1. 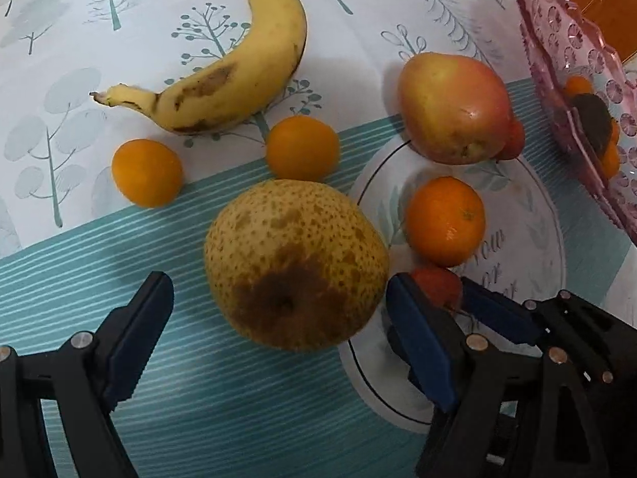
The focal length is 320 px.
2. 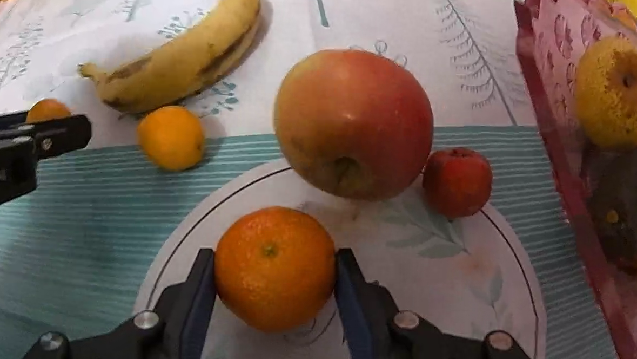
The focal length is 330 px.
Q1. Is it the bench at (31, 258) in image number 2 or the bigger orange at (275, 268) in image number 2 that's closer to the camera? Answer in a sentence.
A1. Comparing the bench at (31, 258) in image number 2 and the bigger orange at (275, 268) in image number 2, the smaller distance from the camera belongs to the bigger orange.

